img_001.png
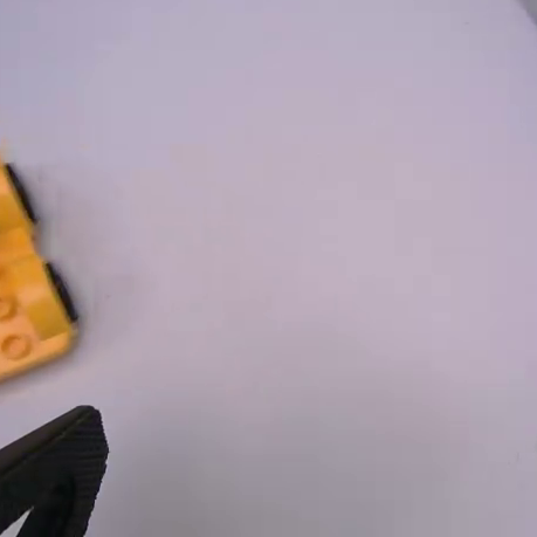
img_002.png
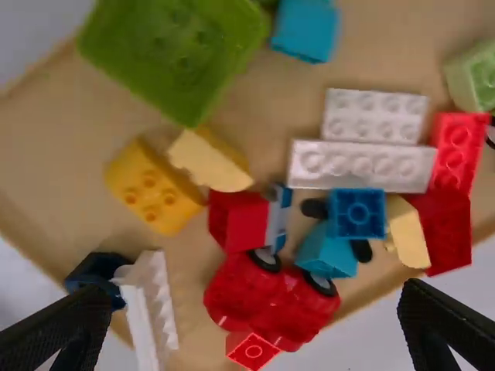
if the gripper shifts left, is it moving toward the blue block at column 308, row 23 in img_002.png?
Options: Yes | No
No

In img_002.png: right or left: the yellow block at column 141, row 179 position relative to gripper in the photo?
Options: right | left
left

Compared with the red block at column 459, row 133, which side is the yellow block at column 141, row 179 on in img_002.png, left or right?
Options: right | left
left

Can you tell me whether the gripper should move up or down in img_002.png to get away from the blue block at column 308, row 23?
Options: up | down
down

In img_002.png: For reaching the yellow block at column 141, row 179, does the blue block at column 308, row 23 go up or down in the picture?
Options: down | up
down

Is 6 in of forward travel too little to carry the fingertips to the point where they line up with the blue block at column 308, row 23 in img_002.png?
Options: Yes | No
No

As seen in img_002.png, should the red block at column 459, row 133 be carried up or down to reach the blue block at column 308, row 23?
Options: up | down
up

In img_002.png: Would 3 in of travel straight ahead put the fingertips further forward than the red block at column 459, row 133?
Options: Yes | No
No

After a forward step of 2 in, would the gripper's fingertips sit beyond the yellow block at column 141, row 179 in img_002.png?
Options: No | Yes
No

